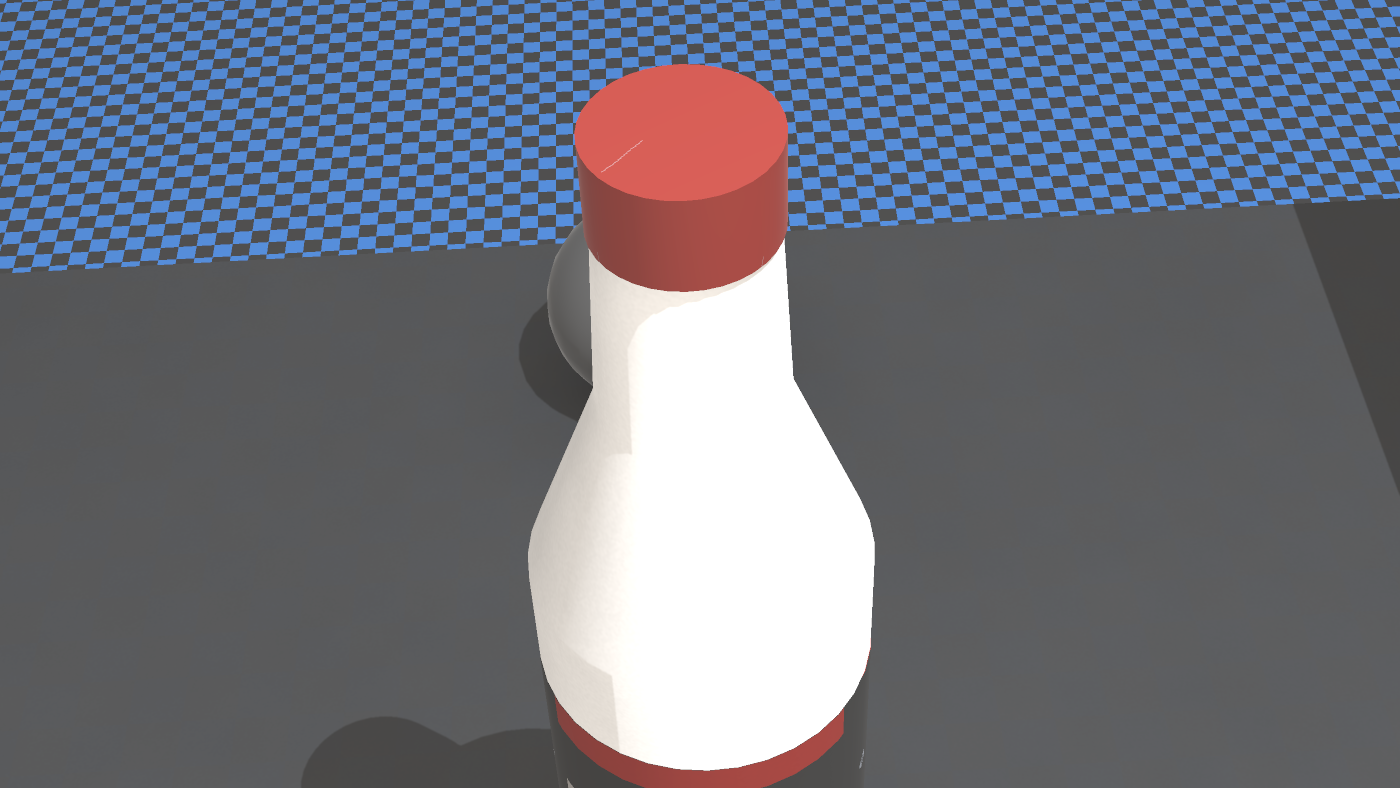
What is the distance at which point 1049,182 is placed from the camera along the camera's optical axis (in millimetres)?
1747

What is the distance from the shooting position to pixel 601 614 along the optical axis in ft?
1.102

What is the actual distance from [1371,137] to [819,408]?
4.405 feet

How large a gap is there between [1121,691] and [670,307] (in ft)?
0.807

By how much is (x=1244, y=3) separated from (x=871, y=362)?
57.10 inches

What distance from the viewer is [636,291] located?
11.61 inches

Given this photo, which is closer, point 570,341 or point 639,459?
point 639,459

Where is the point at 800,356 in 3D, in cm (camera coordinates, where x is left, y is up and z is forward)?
(-2.8, 1.1, 58.1)

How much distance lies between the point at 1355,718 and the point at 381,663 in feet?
0.776

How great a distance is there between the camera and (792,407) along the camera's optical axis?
32.6cm

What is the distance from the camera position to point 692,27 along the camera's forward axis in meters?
1.910

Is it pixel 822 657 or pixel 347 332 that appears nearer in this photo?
pixel 822 657

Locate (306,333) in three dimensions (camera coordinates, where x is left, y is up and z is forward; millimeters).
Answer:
(113, 17, 593)

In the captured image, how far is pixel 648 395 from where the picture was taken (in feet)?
1.013

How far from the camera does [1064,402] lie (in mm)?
566

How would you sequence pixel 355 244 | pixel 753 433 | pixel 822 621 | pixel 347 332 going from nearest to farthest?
pixel 753 433 → pixel 822 621 → pixel 347 332 → pixel 355 244

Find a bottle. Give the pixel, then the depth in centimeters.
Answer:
(697, 472), 31.8 centimeters

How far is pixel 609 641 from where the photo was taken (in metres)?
0.337
